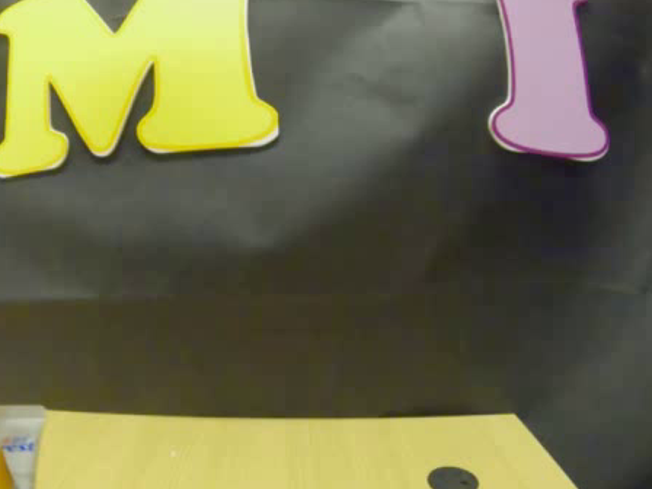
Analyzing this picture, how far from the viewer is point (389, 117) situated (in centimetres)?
47.4

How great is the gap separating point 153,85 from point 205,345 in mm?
346

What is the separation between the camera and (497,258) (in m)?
0.494

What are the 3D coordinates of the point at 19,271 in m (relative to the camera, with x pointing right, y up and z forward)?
(-0.365, -0.016, 0.476)

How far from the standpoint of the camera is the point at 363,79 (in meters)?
0.472

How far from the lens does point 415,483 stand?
381 mm

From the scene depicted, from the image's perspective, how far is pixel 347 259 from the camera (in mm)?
489

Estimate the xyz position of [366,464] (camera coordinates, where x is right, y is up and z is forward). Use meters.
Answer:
(0.047, -0.244, 0.413)

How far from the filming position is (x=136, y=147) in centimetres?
47.7

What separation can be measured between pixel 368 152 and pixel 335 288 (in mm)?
168

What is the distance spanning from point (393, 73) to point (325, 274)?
0.858 ft

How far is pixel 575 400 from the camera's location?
0.517m

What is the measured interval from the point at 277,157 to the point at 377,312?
0.701ft

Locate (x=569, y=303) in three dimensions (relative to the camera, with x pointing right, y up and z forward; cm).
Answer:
(29.3, -5.8, 49.9)

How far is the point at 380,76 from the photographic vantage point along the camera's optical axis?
471 mm

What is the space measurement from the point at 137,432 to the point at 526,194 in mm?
533

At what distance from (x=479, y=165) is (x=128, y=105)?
0.382 m

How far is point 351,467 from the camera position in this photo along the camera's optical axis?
0.404m
